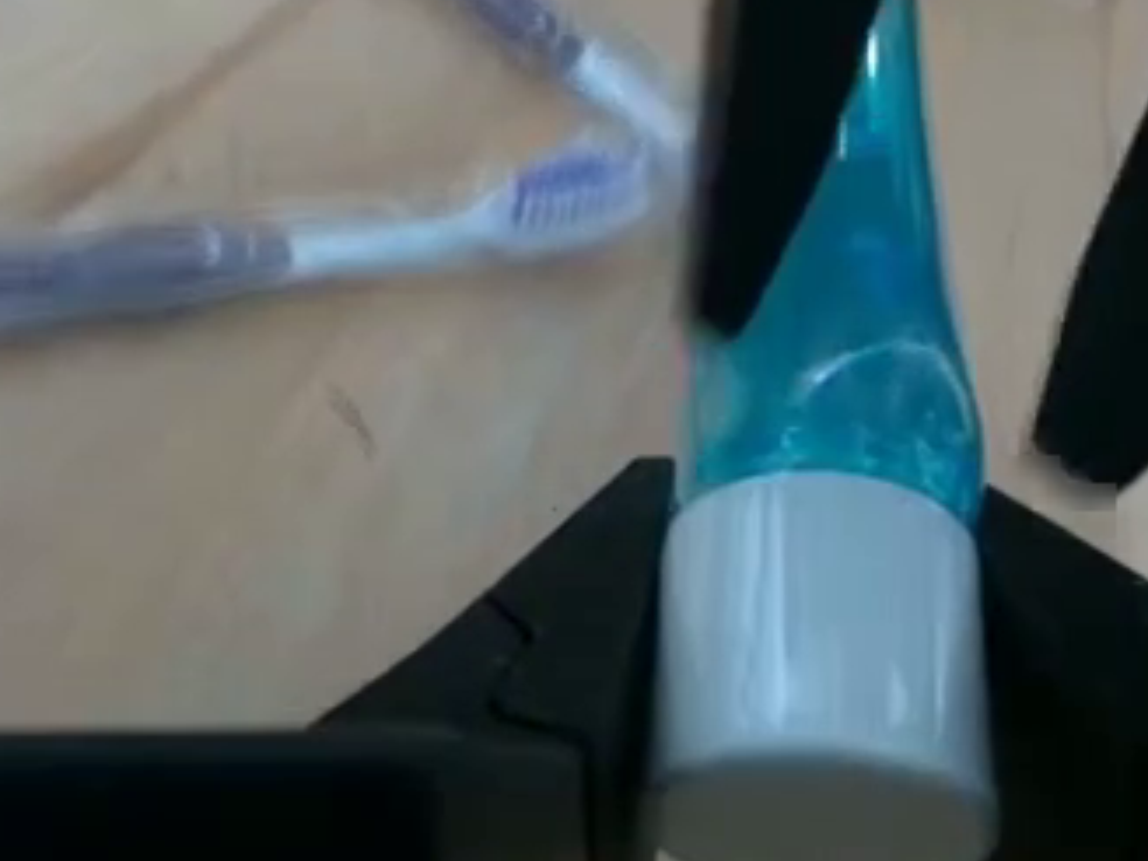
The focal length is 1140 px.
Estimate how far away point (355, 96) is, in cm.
21.8
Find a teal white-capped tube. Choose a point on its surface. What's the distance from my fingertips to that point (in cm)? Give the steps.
Where the fingertips would meet: pixel (782, 499), depth ≈ 10.9 cm
Teal white-capped tube: pixel (820, 726), depth ≈ 6.4 cm
Forward = object depth − fingertip depth = 6.4 − 10.9 = -4.5 cm
Right of the fingertips ≈ -0.2 cm
Down from the fingertips ≈ 0.5 cm
Straight-line distance = √(forward² + right² + down²) = √((-4.5)² + (-0.2)² + 0.5²) = 4.5 cm
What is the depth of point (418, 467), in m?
0.17
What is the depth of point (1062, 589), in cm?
7.6
